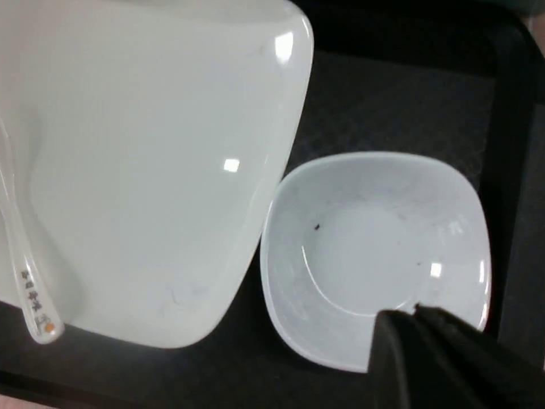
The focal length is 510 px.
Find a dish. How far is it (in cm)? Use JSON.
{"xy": [369, 250], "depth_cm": 32.3}
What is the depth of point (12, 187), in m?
0.34
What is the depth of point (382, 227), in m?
0.32
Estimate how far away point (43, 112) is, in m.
0.35
